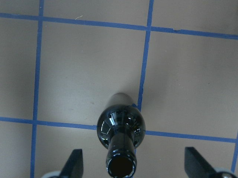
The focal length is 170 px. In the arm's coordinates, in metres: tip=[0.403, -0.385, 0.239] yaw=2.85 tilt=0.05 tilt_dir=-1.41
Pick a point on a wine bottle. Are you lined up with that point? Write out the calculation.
Wine bottle: at (119, 125)
Spot straight below the gripper: (131, 144)
Offset right in the image ≈ -0.015 m
Offset up in the image ≈ 0.007 m
Image right, in the arm's axes = (cos(yaw), sin(yaw)) = (cos(2.85), sin(2.85)) = (-0.958, 0.287)
Image up, in the arm's axes = (-sin(yaw), cos(yaw)) = (-0.287, -0.958)
Move = offset right · image right + offset up · image up = -0.015 · (-0.958, 0.287) + 0.007 · (-0.287, -0.958) = (0.012, -0.011) m
Target = tip + move = (0.403, -0.385) + (0.012, -0.011) = (0.415, -0.396) m
Length of the move = √(0.012² + (-0.011)²) = 0.016 m
Lined up (within 0.02 m)? 0.016 < 0.02, so yes
